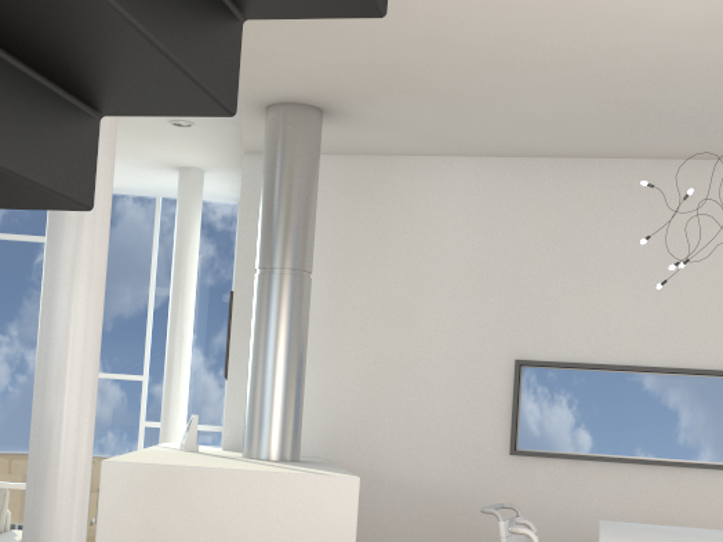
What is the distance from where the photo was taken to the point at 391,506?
527 cm

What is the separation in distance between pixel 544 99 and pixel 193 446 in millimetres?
1937

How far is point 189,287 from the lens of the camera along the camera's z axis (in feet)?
22.8

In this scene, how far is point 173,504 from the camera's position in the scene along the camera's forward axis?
346 centimetres

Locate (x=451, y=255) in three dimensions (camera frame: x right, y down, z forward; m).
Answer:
(0.39, -0.06, 5.37)

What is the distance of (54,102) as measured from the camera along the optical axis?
1.94 metres

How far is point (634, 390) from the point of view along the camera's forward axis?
523cm

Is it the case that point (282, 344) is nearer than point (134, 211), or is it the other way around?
point (282, 344)

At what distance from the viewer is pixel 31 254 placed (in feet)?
26.0

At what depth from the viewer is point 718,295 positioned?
16.8 feet

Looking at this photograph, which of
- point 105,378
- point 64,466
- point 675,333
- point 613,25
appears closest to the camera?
point 64,466

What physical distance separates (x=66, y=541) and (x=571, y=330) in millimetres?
2954

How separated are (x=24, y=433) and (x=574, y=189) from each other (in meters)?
4.18

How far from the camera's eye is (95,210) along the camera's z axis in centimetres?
286

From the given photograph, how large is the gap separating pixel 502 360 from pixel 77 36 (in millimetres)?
3783

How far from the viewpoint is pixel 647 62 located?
13.0 ft

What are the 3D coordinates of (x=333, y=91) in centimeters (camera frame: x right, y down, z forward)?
(-10, -65, 451)

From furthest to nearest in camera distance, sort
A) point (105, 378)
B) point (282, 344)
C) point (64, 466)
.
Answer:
point (105, 378)
point (282, 344)
point (64, 466)

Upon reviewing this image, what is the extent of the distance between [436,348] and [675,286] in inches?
40.5

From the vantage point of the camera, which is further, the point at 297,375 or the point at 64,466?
the point at 297,375

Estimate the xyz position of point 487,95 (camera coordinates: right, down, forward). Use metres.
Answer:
(0.45, -0.62, 4.45)

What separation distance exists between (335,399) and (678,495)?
1.50m

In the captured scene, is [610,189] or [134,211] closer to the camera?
[610,189]
